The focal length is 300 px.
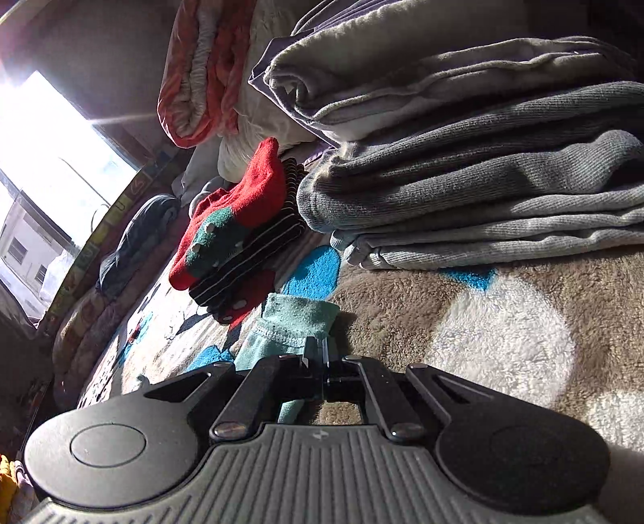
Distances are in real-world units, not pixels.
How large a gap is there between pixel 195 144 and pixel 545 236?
80.7cm

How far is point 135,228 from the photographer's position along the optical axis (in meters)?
1.11

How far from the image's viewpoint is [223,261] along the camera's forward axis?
31.6 cm

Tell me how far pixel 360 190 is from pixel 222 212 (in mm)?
190

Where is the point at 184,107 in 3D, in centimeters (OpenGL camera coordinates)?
(-35.4, 43.7, -65.0)

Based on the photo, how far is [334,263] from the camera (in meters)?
0.21

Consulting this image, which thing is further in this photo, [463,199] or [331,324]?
[331,324]

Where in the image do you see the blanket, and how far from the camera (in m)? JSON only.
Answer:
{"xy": [503, 343], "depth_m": 0.096}

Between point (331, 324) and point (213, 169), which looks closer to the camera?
point (331, 324)

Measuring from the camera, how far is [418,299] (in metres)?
0.14

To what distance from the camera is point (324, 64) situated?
149 mm

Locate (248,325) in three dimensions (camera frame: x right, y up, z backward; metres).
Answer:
(-0.060, -0.045, -0.250)

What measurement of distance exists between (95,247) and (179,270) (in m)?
1.48

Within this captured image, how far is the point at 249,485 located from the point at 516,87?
164mm

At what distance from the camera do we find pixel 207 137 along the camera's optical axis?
705 millimetres

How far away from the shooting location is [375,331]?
14.7 cm

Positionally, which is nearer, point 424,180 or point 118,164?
point 424,180

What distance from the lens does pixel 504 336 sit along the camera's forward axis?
0.320 feet
